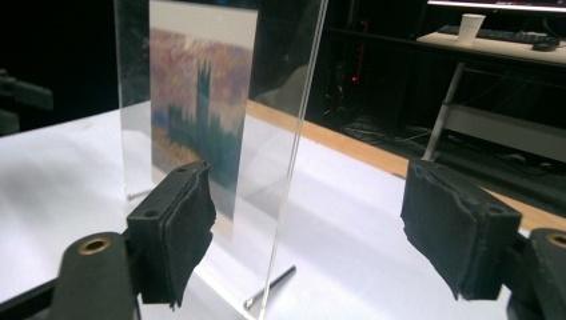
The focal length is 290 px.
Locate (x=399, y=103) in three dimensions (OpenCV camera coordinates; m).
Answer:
(0.725, -0.349, 1.788)

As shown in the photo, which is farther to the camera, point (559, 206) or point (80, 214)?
point (559, 206)

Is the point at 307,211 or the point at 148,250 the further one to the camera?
the point at 307,211

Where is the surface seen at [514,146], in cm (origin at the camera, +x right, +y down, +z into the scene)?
(118.1, -7.0, 146.5)

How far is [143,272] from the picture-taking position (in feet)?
0.214

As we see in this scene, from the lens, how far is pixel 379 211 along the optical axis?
38.9 cm

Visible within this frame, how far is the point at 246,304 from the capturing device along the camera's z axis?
0.867 ft

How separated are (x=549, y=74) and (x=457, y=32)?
477 mm

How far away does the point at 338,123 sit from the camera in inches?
82.47

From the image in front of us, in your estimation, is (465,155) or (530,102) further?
(465,155)

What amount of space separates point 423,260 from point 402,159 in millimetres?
257

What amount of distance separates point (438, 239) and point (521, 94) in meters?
1.956

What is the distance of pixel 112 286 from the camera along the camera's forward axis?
0.050 meters

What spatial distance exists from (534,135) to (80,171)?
5.900 feet

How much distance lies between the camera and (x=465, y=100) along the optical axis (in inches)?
64.97

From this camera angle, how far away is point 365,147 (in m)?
0.574

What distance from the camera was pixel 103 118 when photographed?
0.583m
